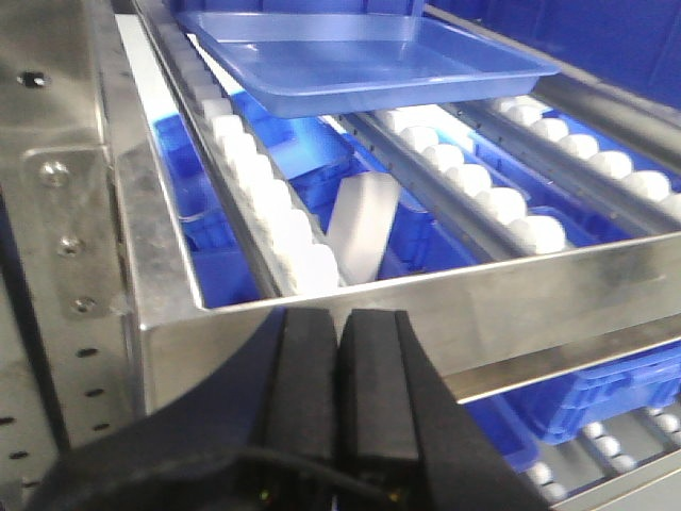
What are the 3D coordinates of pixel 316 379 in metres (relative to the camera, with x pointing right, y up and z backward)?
(-0.002, -0.025, -0.089)

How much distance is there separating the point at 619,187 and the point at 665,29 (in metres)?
0.28

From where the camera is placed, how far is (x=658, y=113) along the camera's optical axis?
1.718 feet

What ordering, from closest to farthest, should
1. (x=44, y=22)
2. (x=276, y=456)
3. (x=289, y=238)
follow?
(x=276, y=456)
(x=44, y=22)
(x=289, y=238)

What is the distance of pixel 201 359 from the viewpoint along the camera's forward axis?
207mm

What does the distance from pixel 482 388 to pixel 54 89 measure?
0.871 ft

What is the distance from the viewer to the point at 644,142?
1.704 feet

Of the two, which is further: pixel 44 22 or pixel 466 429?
pixel 44 22

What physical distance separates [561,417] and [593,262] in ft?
1.99

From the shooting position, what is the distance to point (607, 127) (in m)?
0.55

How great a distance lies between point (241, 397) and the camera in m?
0.08

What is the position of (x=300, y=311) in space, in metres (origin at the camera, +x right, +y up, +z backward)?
(-0.006, -0.017, -0.113)

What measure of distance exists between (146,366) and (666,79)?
0.64 m

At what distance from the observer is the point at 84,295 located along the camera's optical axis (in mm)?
319

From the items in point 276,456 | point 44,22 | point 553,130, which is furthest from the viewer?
point 553,130

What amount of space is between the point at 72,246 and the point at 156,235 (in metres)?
0.09

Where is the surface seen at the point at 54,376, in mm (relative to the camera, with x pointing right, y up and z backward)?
(-184, -98, -357)

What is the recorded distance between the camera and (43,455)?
0.42 meters

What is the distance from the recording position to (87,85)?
0.25m

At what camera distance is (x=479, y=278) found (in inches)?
10.10

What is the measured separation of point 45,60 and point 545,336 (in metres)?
0.28

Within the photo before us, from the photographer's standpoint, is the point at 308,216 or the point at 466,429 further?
the point at 308,216

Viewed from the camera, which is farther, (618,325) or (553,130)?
(553,130)
